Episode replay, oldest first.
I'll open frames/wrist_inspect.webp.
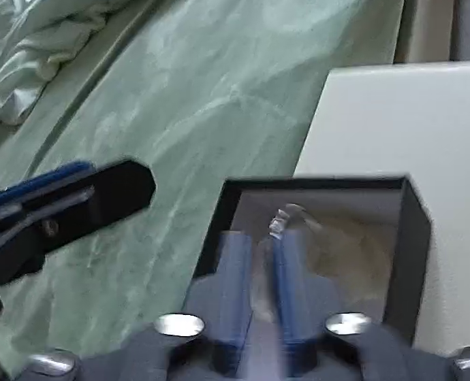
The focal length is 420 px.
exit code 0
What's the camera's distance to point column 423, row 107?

9.4 in

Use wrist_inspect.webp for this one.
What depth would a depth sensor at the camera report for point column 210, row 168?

13.0 in

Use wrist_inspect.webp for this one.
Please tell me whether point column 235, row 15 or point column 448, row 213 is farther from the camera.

Point column 235, row 15

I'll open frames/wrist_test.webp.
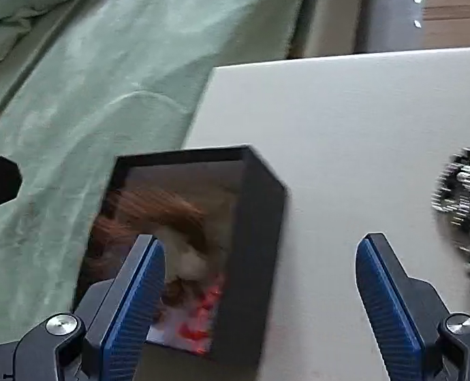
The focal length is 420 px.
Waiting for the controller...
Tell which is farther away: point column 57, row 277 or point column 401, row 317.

Point column 57, row 277

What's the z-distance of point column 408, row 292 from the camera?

3.4 in

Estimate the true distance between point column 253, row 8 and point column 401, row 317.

15.8 in

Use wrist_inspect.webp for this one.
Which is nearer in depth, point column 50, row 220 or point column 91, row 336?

Point column 50, row 220

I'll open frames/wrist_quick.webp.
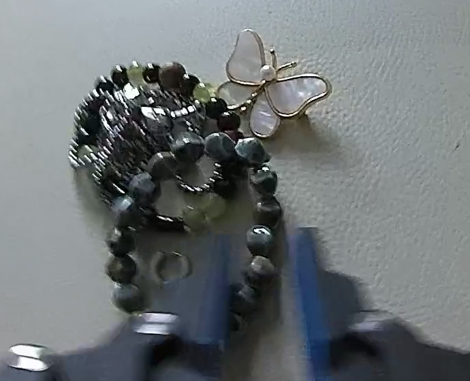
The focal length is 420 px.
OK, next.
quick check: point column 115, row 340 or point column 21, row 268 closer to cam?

Point column 115, row 340

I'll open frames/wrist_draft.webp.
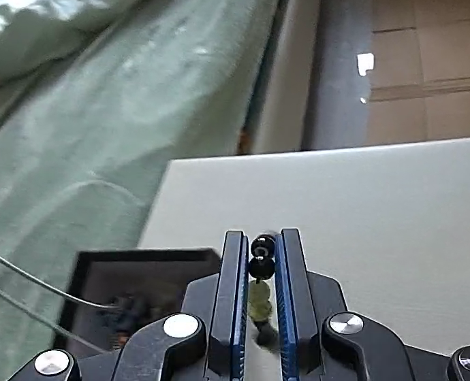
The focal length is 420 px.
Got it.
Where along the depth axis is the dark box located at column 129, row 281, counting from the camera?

10.8 in

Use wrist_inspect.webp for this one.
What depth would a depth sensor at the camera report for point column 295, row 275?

3.9 in

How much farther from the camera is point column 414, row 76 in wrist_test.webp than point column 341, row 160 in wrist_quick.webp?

4.8 in

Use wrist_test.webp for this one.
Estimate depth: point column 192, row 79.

14.7 in

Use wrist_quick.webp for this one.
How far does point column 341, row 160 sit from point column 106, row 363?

3.7 in

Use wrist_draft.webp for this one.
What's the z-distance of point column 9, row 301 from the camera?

13.3 in

